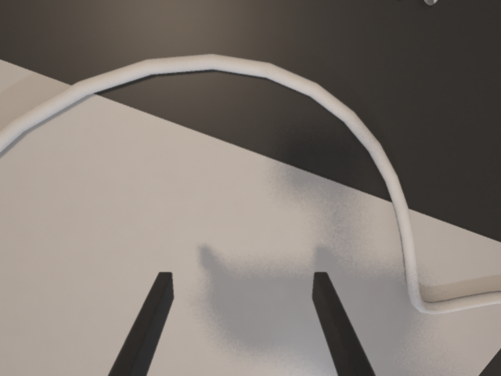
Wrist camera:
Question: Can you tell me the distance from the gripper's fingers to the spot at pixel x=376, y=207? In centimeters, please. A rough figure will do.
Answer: Around 8 cm, I'd say.

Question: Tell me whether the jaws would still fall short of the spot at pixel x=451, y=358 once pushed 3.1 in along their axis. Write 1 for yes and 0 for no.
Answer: 0

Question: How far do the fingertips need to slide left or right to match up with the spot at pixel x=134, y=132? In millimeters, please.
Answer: Best guess: 50 mm left.

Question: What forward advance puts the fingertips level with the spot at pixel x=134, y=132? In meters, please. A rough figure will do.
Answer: Around 0.04 m forward.

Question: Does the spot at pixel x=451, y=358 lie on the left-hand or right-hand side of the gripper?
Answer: Pretty sure it's right.

